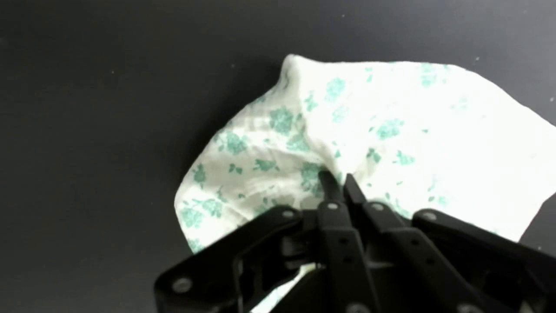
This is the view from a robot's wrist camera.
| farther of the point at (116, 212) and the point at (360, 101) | point at (116, 212) |
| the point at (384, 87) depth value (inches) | 6.3 |
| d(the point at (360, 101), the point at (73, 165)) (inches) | 7.1 |
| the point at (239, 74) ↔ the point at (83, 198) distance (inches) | 5.3 |
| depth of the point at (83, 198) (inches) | 8.3 |
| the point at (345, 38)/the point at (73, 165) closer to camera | point at (345, 38) |
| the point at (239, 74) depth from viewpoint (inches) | 7.0 |
